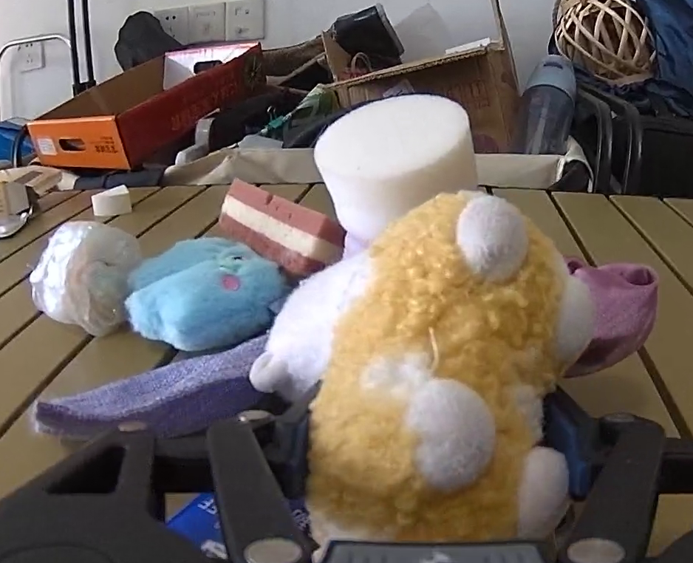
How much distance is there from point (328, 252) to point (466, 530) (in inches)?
7.48

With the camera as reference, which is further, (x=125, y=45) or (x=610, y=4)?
(x=125, y=45)

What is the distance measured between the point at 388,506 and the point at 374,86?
67.5 cm

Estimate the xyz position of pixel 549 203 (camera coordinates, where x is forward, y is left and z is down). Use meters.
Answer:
(0.472, -0.183, -0.071)

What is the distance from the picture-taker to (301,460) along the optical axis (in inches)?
3.86

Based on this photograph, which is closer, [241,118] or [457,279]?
[457,279]

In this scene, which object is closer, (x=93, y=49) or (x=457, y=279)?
(x=457, y=279)

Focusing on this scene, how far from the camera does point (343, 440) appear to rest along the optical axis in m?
0.098

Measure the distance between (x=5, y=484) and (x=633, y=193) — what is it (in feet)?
1.823

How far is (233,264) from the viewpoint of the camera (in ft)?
0.904

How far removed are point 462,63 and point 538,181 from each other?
0.686 ft

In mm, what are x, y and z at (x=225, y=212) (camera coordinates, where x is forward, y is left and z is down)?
(330, 75, -41)

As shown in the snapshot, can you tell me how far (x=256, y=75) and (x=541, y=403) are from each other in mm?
829

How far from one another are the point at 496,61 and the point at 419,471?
666mm

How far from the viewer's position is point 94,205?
0.508 meters

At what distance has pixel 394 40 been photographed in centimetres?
87.0

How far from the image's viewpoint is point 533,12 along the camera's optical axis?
3.036 ft

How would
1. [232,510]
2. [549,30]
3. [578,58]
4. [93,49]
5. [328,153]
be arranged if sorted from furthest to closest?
[93,49], [549,30], [578,58], [328,153], [232,510]

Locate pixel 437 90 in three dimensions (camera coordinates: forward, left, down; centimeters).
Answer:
(66.4, -11.1, -24.3)

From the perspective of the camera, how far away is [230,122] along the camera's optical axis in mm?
707

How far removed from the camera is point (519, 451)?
0.319 feet

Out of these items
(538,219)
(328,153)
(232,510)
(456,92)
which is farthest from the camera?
(456,92)

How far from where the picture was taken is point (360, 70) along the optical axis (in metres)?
0.844
